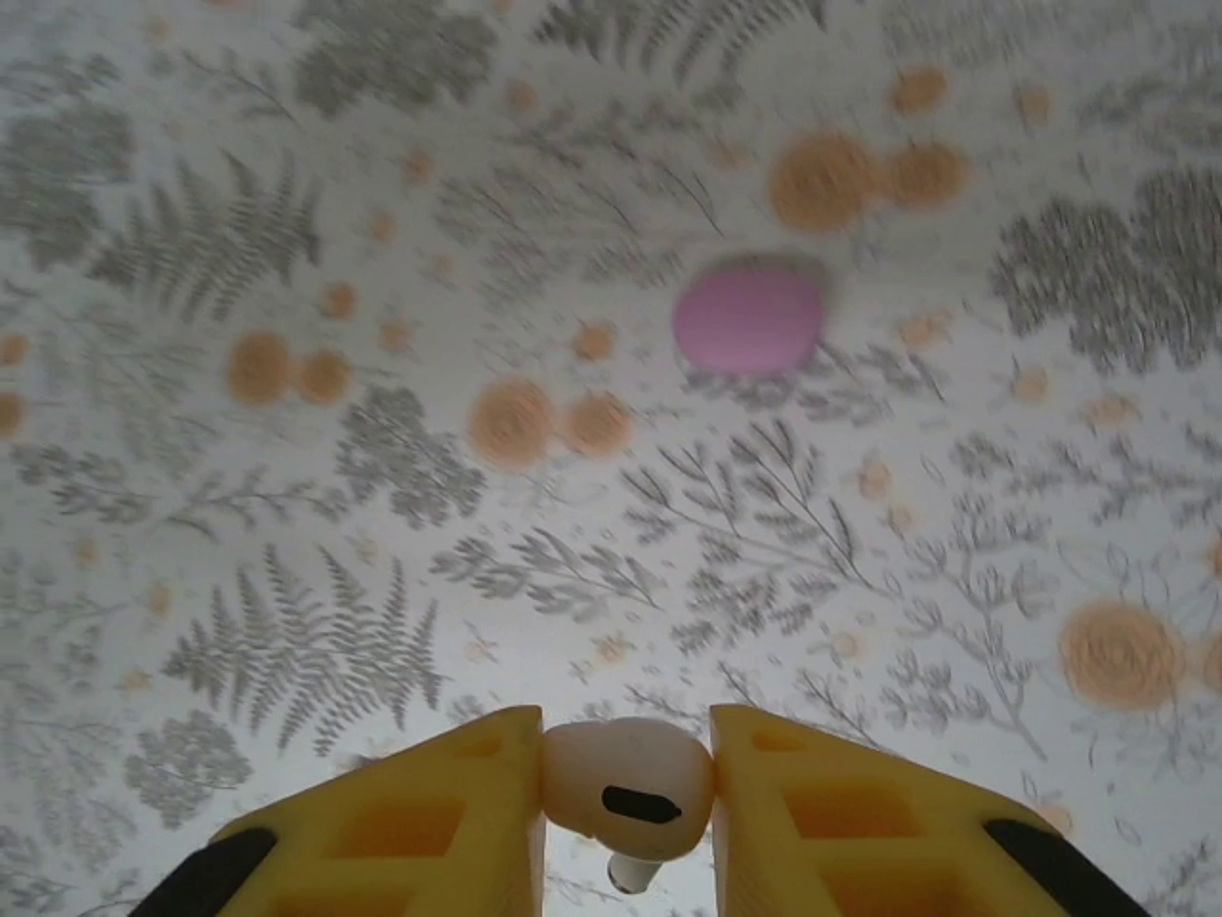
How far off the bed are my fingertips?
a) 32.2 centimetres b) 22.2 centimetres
b)
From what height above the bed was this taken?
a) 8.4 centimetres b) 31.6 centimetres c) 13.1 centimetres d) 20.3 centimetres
b)
